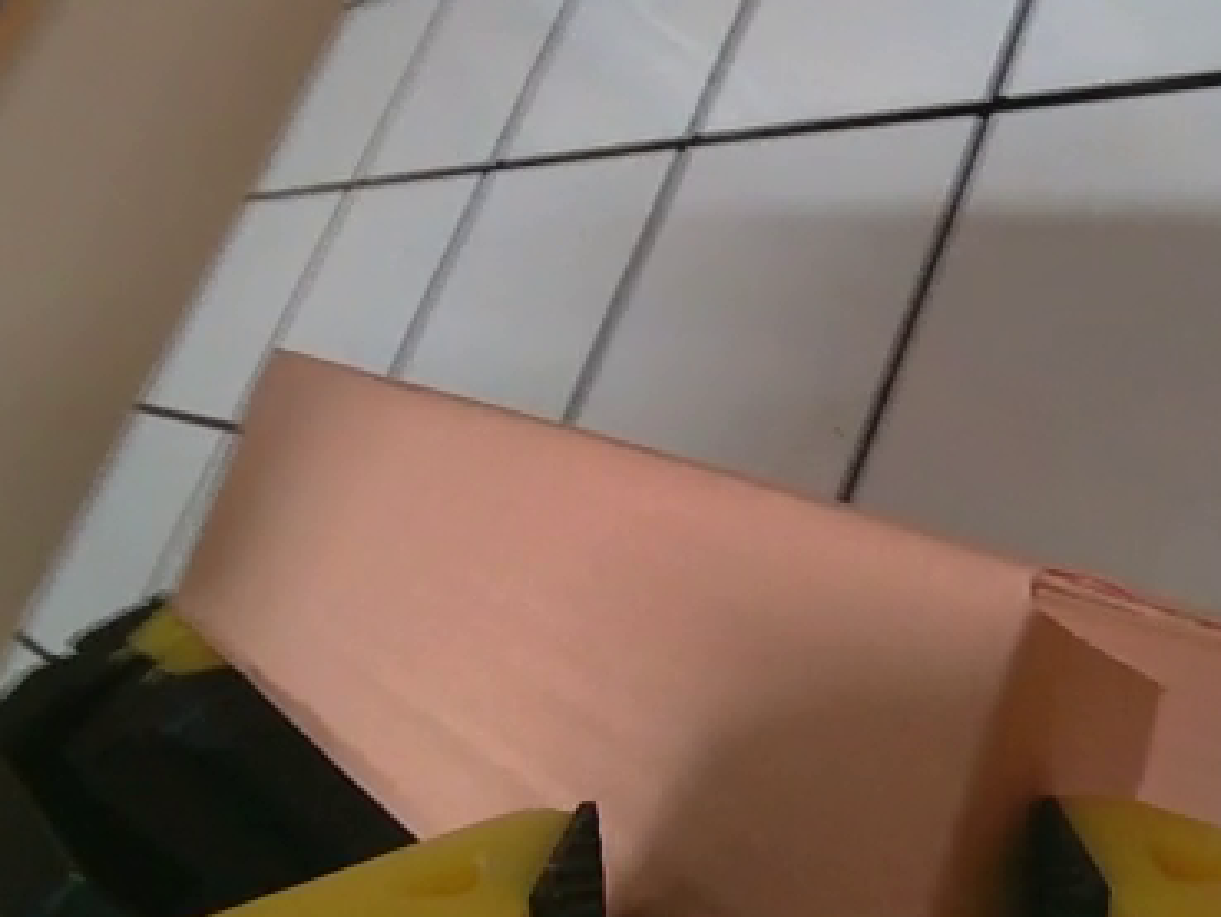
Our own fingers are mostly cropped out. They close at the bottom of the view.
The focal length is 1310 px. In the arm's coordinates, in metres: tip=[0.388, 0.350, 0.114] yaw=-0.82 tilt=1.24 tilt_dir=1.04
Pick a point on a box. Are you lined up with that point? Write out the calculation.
Box: at (723, 710)
Where the gripper would land if it went straight down: (815, 874)
Gap right in the image: about -0.003 m
Gap up in the image: about 0.011 m
Image right, in the arm's axes = (cos(yaw), sin(yaw)) = (cos(-0.82), sin(-0.82)) = (0.682, -0.731)
Image up, in the arm's axes = (-sin(yaw), cos(yaw)) = (0.731, 0.682)
Move = gap right * image right + gap up * image up = -0.003 * (0.682, -0.731) + 0.011 * (0.731, 0.682) = (0.006, 0.010) m
New position = tip + move = (0.388, 0.350) + (0.006, 0.010) = (0.394, 0.360) m
Length of the move = sqrt(0.006^2 + 0.010^2) = 0.012 m
Lined up (within 0.02 m)? 0.012 < 0.02, so yes
